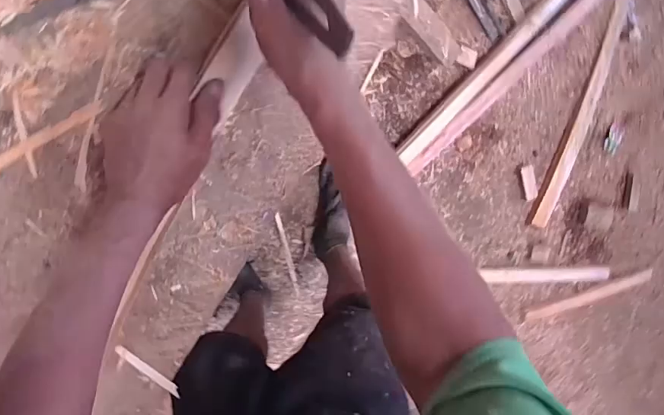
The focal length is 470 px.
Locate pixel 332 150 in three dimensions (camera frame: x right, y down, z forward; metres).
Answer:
(0.000, -0.043, 0.354)

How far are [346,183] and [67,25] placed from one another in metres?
0.322

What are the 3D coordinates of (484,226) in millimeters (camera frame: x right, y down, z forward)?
(485, 57, 1427)

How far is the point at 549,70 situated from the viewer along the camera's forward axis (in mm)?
1366

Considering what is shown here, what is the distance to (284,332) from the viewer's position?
4.258ft

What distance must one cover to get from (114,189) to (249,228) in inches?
6.32

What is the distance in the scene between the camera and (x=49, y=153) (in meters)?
0.415

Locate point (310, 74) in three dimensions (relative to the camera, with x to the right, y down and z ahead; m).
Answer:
(-0.014, -0.097, 0.332)

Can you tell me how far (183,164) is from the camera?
38.8 cm

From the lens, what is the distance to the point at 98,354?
0.303 metres

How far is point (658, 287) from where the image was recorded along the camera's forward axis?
167.1cm

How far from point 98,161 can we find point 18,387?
0.879ft

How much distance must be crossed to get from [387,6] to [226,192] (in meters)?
0.273

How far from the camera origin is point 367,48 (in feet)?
1.625

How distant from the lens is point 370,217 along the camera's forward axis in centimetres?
34.7

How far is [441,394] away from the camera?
312 mm

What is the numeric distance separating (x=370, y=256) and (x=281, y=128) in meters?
0.201
